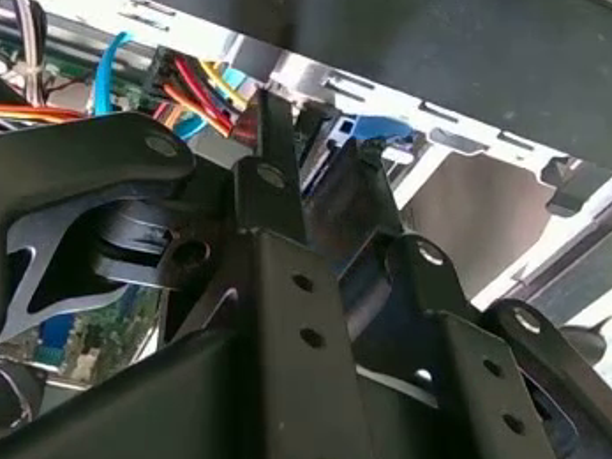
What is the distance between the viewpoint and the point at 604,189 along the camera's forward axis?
0.19 metres

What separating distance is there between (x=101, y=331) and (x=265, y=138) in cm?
41.7

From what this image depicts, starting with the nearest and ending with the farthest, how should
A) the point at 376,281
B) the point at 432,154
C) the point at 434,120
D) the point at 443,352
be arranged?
the point at 443,352
the point at 376,281
the point at 434,120
the point at 432,154

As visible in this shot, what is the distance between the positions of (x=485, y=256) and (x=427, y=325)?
5.37 inches

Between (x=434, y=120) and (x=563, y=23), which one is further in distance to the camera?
(x=434, y=120)

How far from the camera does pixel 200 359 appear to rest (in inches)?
3.15

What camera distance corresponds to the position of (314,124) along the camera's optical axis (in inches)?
7.38

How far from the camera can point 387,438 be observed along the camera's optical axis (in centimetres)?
8.6

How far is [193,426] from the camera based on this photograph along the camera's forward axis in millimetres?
72

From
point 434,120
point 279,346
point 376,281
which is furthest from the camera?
point 434,120

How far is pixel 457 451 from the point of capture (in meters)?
0.09

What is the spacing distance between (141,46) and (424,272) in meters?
0.27

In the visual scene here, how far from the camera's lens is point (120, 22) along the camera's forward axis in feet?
0.47

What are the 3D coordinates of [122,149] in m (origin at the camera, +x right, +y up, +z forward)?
(-0.028, 0.012, 0.105)

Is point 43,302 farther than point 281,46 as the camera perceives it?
No

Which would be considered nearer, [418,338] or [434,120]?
[418,338]

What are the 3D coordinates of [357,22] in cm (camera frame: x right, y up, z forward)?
(1.0, 4.2, 14.0)

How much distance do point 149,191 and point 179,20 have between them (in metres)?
0.05

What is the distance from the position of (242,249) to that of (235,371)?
2.2 cm

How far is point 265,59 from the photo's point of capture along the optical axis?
0.501ft

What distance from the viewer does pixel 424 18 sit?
0.14 m

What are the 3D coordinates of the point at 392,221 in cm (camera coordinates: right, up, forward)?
(1.7, 0.2, 14.1)

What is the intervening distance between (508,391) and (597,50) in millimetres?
86
